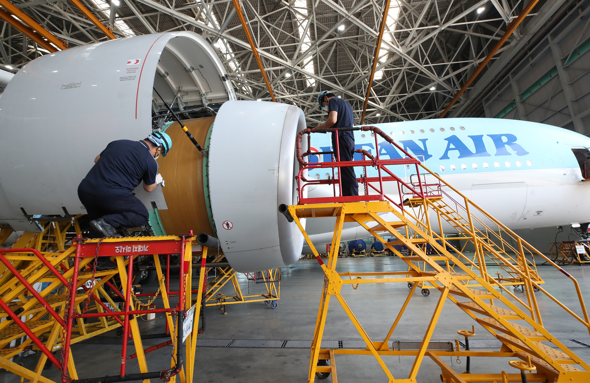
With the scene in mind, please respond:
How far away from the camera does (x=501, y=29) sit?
858 inches

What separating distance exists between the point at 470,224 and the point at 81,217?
6.52 metres

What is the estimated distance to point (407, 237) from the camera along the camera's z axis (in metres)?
4.34

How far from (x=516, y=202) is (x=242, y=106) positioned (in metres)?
10.1

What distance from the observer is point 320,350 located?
4.09m

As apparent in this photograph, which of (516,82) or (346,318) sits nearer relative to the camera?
(346,318)

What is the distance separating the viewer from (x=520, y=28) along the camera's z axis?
63.8ft

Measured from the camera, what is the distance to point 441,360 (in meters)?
4.27

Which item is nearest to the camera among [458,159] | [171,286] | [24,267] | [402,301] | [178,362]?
[178,362]

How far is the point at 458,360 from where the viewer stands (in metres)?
4.24

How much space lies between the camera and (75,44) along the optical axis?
18.7 m

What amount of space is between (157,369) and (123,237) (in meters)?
2.38

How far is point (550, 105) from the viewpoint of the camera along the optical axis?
21078mm

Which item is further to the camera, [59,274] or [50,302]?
[50,302]

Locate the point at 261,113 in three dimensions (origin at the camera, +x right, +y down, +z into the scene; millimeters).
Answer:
(-415, -977, 3641)

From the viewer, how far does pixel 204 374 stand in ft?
12.7

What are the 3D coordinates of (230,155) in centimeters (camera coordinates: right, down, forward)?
(-72, -41, 328)

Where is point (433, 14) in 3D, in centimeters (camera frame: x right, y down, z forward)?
(983, -1258, 2075)

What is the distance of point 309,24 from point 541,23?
47.0ft

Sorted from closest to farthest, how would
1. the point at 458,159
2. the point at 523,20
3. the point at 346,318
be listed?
the point at 346,318, the point at 458,159, the point at 523,20

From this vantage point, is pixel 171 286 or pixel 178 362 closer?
pixel 178 362

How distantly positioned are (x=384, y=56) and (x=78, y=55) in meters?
23.6

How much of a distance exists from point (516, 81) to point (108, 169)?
29.9 m
